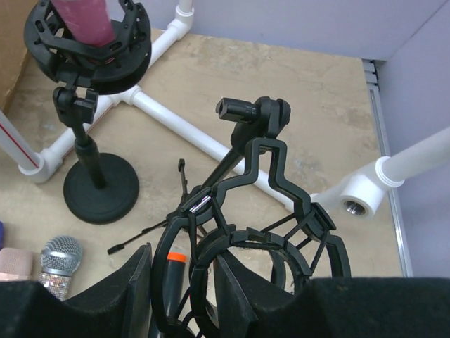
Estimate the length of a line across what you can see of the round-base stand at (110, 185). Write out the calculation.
Real size ≈ 10.7 cm
Edges: (66, 203), (136, 176)
Size in pixels = √((136 − 66)² + (203 − 176)²) = 75 px
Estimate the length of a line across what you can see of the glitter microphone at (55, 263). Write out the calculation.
Real size ≈ 4.4 cm
Edges: (41, 258), (74, 271)
Size in pixels = √((74 − 41)² + (271 − 258)²) = 35 px
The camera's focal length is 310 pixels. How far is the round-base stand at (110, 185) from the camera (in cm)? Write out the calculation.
Distance = focal length × real size ÷ size in pixels = 310 × 10.7 ÷ 75 = 44.2 cm
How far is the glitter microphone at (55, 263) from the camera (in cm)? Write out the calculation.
Distance = focal length × real size ÷ size in pixels = 310 × 4.4 ÷ 35 = 39.0 cm
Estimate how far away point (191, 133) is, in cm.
48.3
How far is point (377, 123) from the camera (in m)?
0.584
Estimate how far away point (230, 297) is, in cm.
9.3
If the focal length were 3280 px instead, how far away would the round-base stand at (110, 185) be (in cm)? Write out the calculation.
Distance = focal length × real size ÷ size in pixels = 3280 × 10.7 ÷ 75 = 467.9 cm
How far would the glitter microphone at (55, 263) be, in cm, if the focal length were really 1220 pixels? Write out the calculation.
Distance = focal length × real size ÷ size in pixels = 1220 × 4.4 ÷ 35 = 153.4 cm
